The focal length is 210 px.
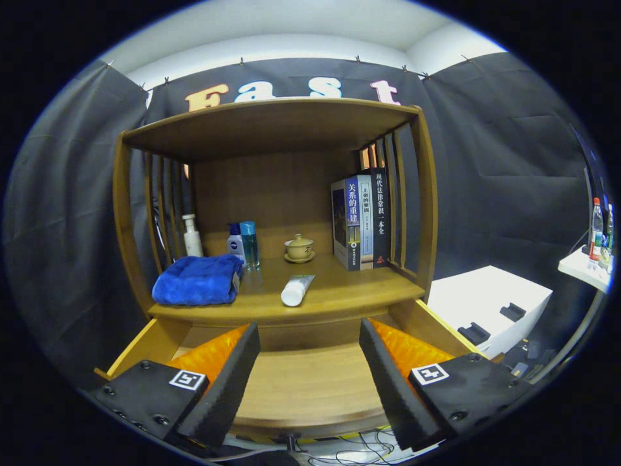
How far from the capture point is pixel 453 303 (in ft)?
1.643

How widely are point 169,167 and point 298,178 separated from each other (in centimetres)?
39.7

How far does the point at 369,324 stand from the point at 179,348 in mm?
462

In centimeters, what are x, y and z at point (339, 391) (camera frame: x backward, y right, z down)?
(-25.0, 4.9, 29.9)

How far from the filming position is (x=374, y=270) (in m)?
0.501

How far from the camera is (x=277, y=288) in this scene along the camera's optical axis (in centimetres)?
43.5

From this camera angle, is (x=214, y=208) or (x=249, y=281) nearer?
(x=249, y=281)

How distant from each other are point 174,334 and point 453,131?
70.28 inches

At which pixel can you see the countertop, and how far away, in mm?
(335,294), 391 mm

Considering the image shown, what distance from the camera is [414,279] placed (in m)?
0.400

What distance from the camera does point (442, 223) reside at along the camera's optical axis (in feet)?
3.403

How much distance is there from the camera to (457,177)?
1.034 meters

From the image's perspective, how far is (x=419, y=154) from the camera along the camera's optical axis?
1.083 ft

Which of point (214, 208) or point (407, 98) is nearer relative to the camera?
point (214, 208)

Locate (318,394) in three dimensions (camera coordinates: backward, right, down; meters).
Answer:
(-0.248, 0.014, 0.302)

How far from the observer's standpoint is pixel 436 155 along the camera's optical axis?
1005mm

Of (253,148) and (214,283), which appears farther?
(253,148)

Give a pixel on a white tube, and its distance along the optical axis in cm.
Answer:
(296, 289), 35.3 cm

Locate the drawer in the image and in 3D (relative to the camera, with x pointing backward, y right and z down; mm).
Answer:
(309,388), at (-263, -1, 300)

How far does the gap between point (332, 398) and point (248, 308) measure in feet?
0.780
